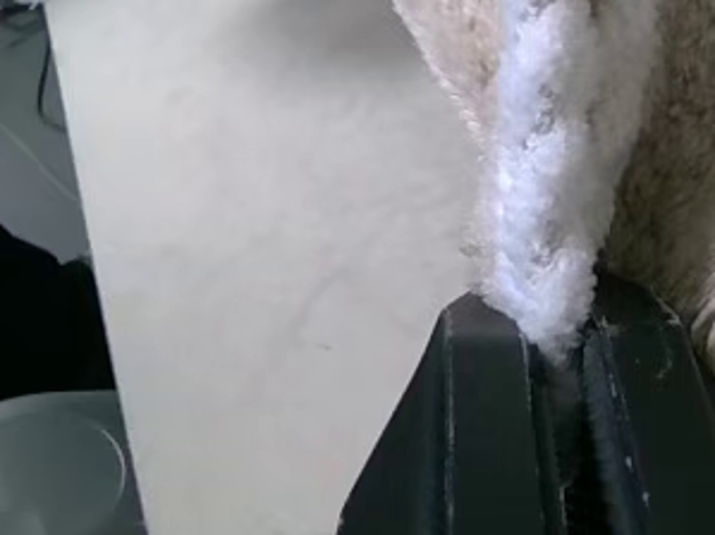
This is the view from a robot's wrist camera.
Need depth of the spot at pixel (345, 240) from the camera. Use centimeters. Number only.
16.4
Need depth of the spot at pixel (539, 53) from the camera. Use centimeters. Number only.
7.5
Need depth of the spot at pixel (699, 464) from the camera. Use centimeters. Number only.
6.1
Need depth of the spot at pixel (347, 3) from the camera. Use centimeters. Number only.
18.7
Need depth of the spot at pixel (144, 490) from the camera. Use centimeters. Number only.
16.4
Need depth of the spot at pixel (548, 3) from the camera. Use centimeters. Number only.
7.5
Checking: how far is the spot at pixel (347, 3) from the spot at pixel (548, 3) in centimeters? Number only.
11.7
